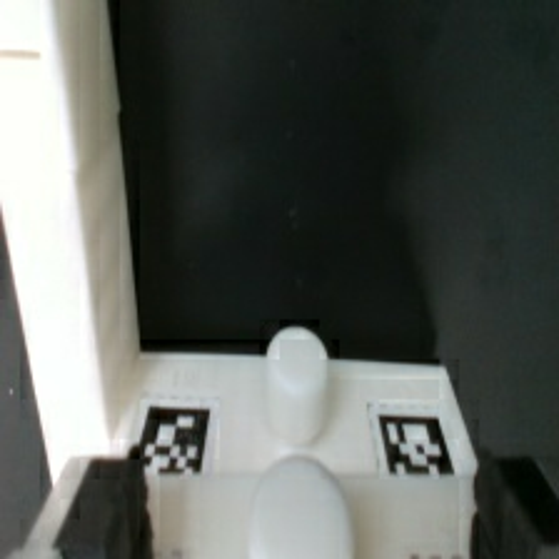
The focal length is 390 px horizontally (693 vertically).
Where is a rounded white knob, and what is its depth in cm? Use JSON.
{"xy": [298, 363], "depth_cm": 12.0}
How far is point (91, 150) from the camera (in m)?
0.11
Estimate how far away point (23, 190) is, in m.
0.10
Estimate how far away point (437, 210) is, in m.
0.13
